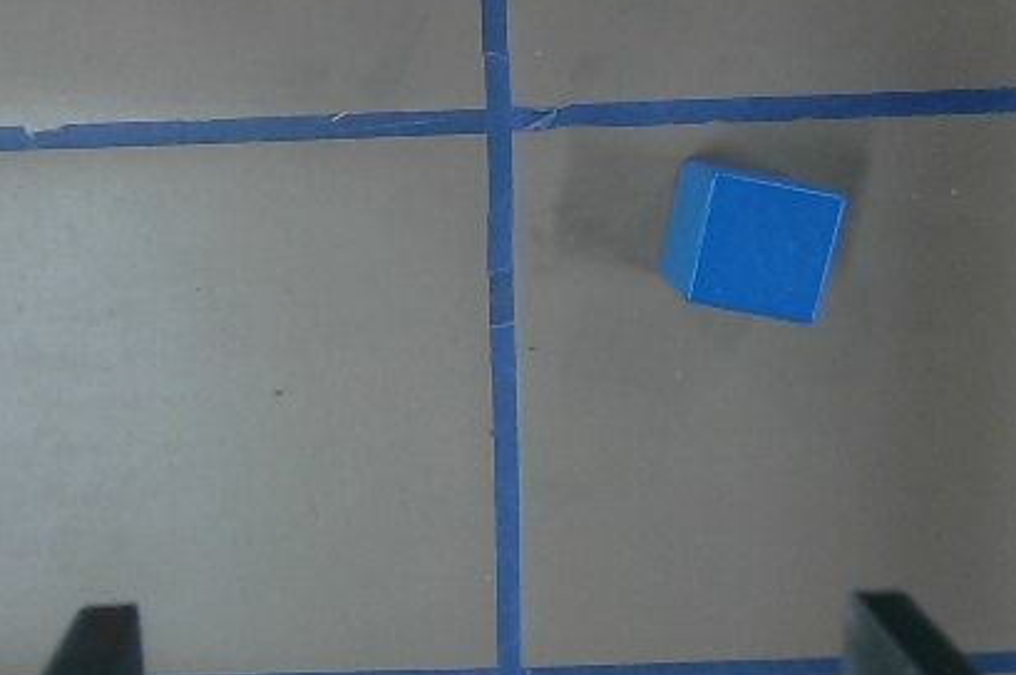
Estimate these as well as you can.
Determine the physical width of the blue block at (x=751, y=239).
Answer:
roughly 6.2 cm
